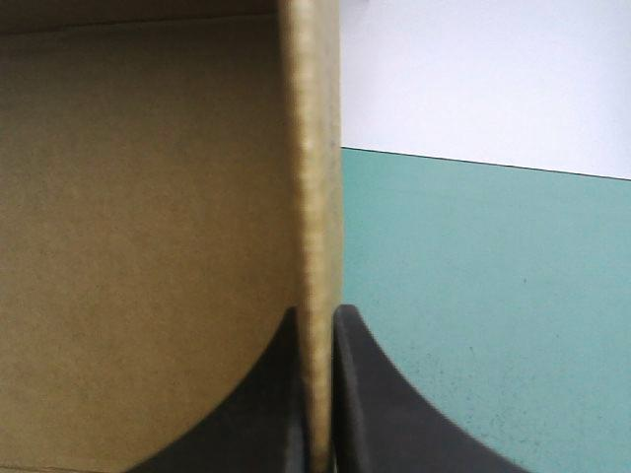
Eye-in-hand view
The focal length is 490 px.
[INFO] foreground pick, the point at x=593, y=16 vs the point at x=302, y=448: the point at x=302, y=448
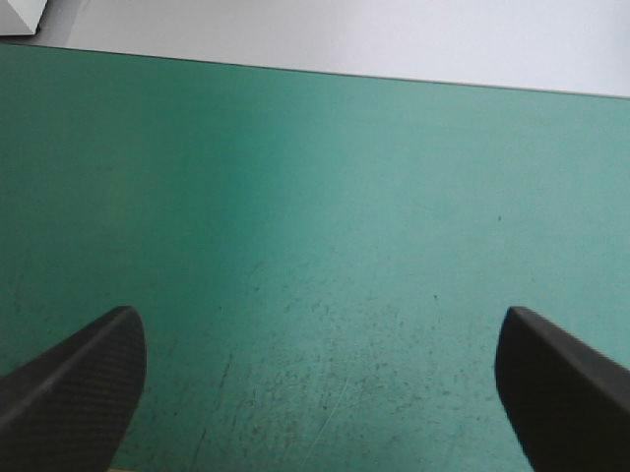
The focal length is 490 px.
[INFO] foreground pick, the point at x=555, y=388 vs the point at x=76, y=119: the point at x=555, y=388
